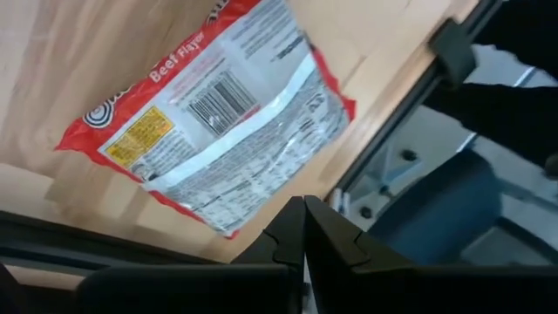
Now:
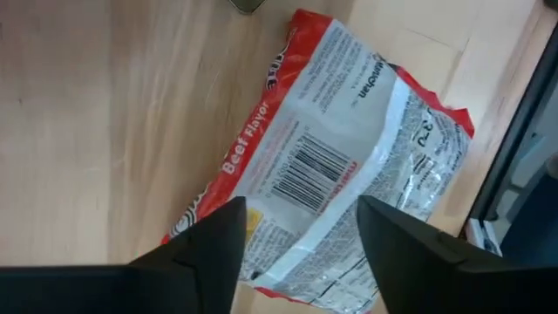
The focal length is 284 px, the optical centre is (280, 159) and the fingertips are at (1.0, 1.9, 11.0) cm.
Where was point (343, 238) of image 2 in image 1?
[233, 162]
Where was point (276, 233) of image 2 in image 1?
[181, 144]
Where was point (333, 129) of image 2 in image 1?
[250, 74]
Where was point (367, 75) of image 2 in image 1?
[287, 43]
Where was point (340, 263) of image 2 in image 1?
[226, 182]
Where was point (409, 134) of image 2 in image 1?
[304, 99]
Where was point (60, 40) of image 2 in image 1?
out of view
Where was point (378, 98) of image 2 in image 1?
[291, 63]
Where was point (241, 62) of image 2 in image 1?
out of view
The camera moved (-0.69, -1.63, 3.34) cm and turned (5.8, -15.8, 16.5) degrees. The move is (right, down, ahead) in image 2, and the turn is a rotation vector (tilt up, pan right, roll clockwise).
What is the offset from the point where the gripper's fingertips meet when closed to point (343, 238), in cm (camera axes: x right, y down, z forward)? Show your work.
Same point in image 1: (233, 162)
Lens distortion: small
Without the rotation = (233, 162) rotated by (-5.8, 15.8, -16.5) degrees = (318, 193)
Parallax in y = 193 - 238 = -45 px
Pixels from centre = 193 - 159 = 34 px
Depth = (focal length * move down - pixels from centre * move ahead) / parallax = (284 * (-1.63) - 34 * 3.34) / (-45) = (-462.92 - 113.56) / (-45) = -576.48 / (-45) = 12.8 cm
Right of the camera = (x - centre x) * depth / focal length = (343 - 280) * 12.8 / 284 = 2.8 cm
Down from the camera = (y - centre y) * depth / focal length = (238 - 159) * 12.8 / 284 = 3.6 cm
From the fingertips = (right, down, depth) - fingertips = (2.8, 3.6, 12.8) - (1.0, 1.9, 11.0) = (1.8, 1.7, 1.8) cm
Would closing now pinch that exact spot? no
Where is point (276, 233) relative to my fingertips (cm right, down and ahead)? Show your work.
Same point in image 1: (181, 144)
Lens distortion: small
Without the rotation = (181, 144) rotated by (-5.8, 15.8, -16.5) degrees = (266, 189)
Parallax in y = 189 - 233 = -44 px
Pixels from centre = 189 - 159 = 30 px
Depth = (focal length * move down - pixels from centre * move ahead) / parallax = (284 * (-1.63) - 30 * 3.34) / (-44) = (-462.92 - 100.2) / (-44) = -563.12 / (-44) = 12.8 cm
Right of the camera = (x - centre x) * depth / focal length = (276 - 280) * 12.8 / 284 = -0.2 cm
Down from the camera = (y - centre y) * depth / focal length = (233 - 159) * 12.8 / 284 = 3.3 cm
From the fingertips = (right, down, depth) - fingertips = (-0.2, 3.3, 12.8) - (1.0, 1.9, 11.0) = (-1.2, 1.4, 1.8) cm
Would closing now pinch that exact spot? no
